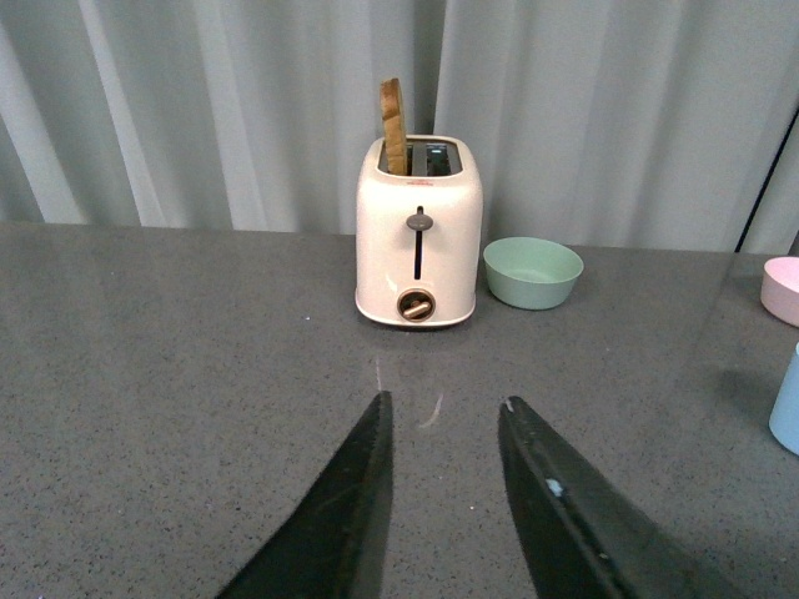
<question>Quick one: fingertip distance to the cream toaster at (420, 219)?</question>
<answer>The distance from the fingertips to the cream toaster at (420, 219) is 14.2 in.</answer>
